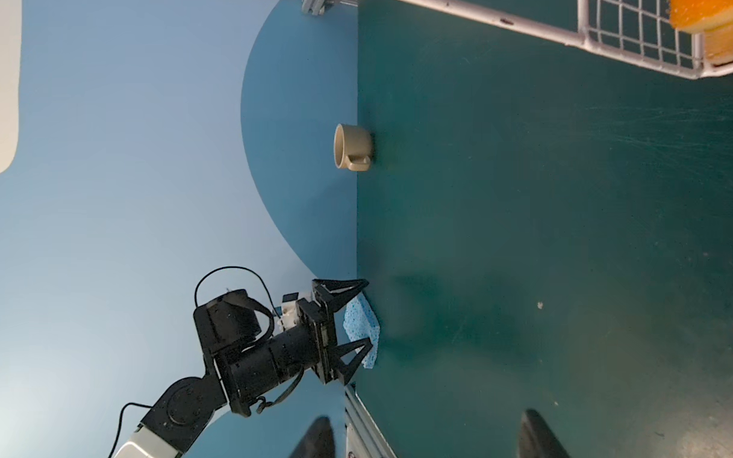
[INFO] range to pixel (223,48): 0.74 meters.
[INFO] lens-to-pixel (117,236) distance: 0.72 meters.
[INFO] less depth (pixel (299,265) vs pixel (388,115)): Pixel (388,115).
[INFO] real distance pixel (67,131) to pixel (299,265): 0.41 meters.
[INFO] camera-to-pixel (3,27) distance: 0.65 meters.
